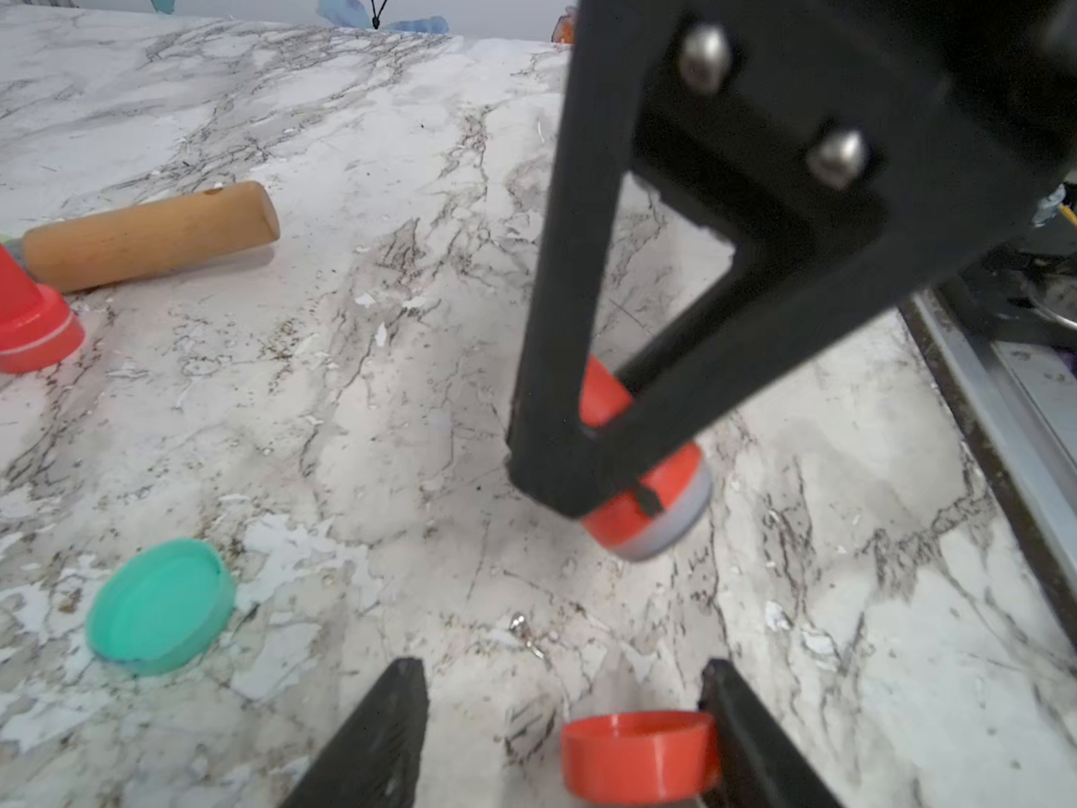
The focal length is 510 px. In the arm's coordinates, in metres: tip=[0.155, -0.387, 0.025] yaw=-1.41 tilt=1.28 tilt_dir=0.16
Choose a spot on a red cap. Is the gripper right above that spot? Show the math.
Red cap: at (639, 756)
Going straight down, the gripper lands at: (553, 710)
Offset right in the picture: about 0.011 m
Offset up in the picture: about -0.015 m
Picture right, in the arm's axes = (cos(yaw), sin(yaw)) = (cos(-1.41), sin(-1.41)) = (0.160, -0.987)
Picture up, in the arm's axes = (-sin(yaw), cos(yaw)) = (0.987, 0.160)
Move = offset right * picture right + offset up * picture up = 0.011 * (0.160, -0.987) + (-0.015) * (0.987, 0.160) = (-0.013, -0.013) m
Target = tip + move = (0.155, -0.387) + (-0.013, -0.013) = (0.142, -0.400) m
Distance to move = sqrt((-0.013)^2 + (-0.013)^2) = 0.018 m
Lined up (within 0.02 m)? 0.018 < 0.02, so yes
